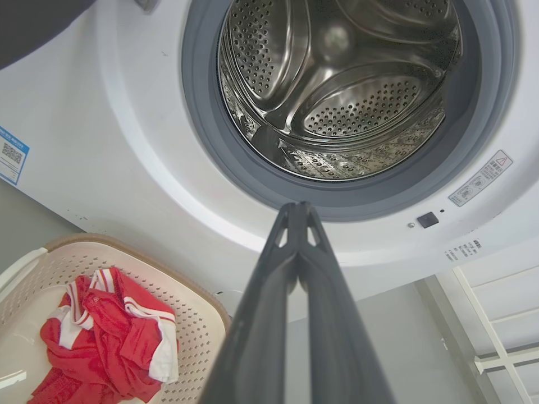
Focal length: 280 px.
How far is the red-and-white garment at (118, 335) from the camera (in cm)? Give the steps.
Actual size ≈ 17.2 cm
Endpoints: (41, 335), (175, 335)
Apparent size = 175 − 41 = 134 px
Depth = focal length × actual size / apparent size = 280 × 17.2 / 134 = 35.9 cm
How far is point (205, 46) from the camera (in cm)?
28.3
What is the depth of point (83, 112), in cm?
32.1
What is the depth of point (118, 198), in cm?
40.4
